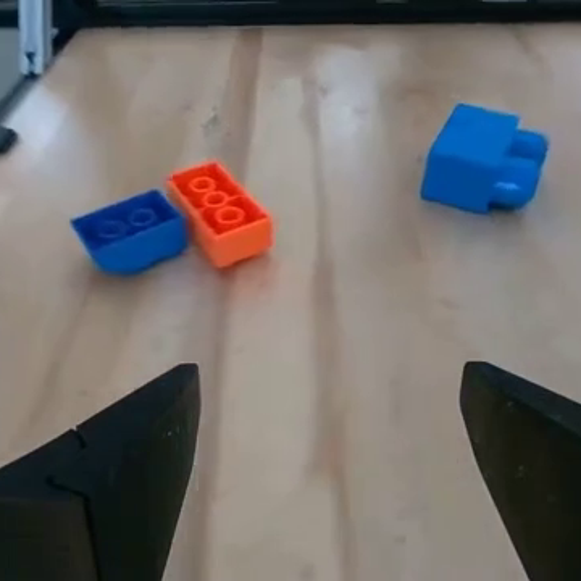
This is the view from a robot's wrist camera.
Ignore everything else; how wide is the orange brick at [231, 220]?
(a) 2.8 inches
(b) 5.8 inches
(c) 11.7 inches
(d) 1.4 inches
d

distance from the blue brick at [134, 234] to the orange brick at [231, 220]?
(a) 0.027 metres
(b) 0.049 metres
b

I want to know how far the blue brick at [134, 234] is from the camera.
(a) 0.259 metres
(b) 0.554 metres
a

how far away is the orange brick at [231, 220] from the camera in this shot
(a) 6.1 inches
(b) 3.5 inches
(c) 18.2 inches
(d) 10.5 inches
d

